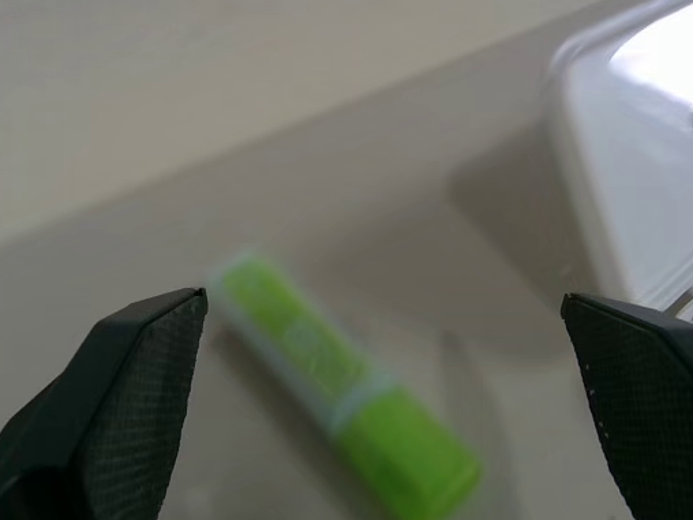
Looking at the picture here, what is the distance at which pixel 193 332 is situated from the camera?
0.313 ft

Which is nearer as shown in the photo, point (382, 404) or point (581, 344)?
point (581, 344)

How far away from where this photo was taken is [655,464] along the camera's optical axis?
0.237 feet

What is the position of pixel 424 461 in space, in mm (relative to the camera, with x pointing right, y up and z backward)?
(19, -49, -130)

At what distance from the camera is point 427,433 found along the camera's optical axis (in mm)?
136

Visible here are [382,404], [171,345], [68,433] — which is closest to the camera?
[68,433]

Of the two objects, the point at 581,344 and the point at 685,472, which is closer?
the point at 685,472

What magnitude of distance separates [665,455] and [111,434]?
0.071 m

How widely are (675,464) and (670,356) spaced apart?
0.046 feet

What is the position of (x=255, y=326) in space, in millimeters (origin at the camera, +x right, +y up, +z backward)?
(-27, -20, -159)

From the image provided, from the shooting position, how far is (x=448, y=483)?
126 millimetres

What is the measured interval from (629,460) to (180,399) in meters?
0.071

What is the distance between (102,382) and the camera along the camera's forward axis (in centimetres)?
6.4

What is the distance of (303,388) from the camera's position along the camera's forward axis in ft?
0.482

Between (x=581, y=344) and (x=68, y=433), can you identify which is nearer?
(x=68, y=433)

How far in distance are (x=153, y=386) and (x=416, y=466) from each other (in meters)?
0.076

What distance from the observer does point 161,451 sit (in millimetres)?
78

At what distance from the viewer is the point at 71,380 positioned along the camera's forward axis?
65 mm

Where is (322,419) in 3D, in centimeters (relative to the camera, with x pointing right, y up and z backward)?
(-0.6, -4.3, -14.3)

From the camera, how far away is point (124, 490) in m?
0.066

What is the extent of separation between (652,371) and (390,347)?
92 millimetres

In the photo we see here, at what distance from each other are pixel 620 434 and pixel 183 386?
0.071 metres

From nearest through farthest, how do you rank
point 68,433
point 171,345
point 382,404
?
point 68,433, point 171,345, point 382,404
